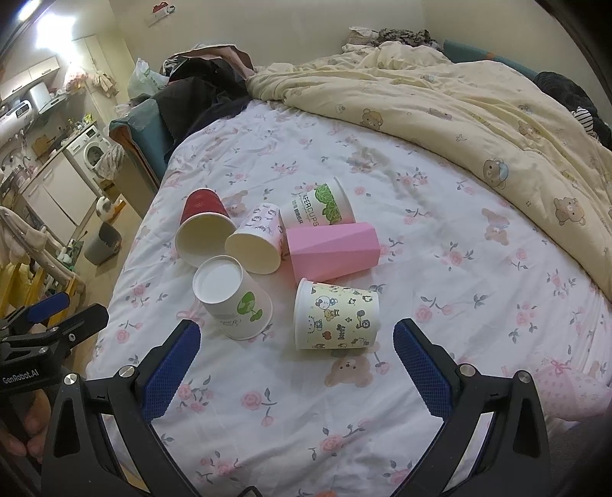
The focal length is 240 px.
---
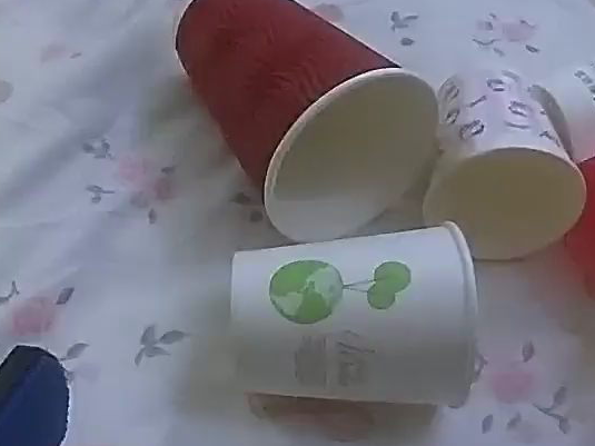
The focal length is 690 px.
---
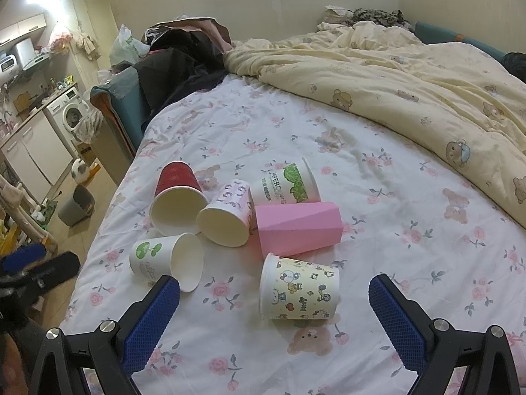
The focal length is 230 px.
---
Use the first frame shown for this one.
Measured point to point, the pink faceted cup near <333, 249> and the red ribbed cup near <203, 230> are 0.165 m apart.
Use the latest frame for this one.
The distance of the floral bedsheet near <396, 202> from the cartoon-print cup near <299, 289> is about 0.211 m.
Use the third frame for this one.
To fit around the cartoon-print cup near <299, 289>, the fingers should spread 0.072 m.
